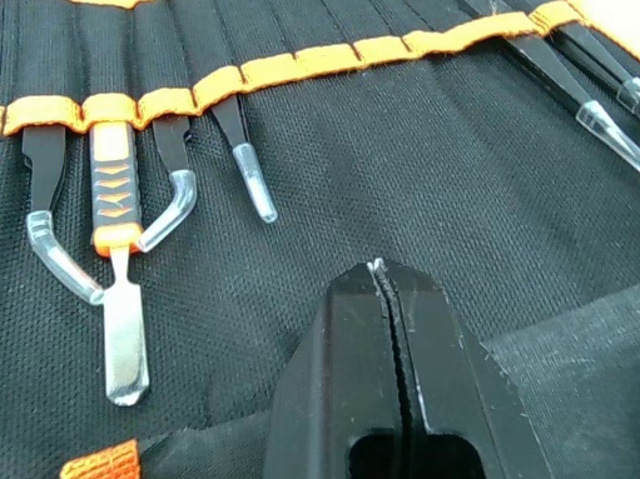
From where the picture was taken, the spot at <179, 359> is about 9.4 cm away.
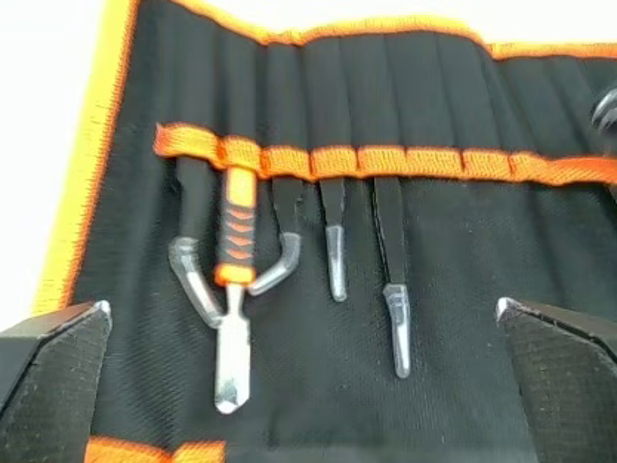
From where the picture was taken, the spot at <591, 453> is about 7.8 cm away.
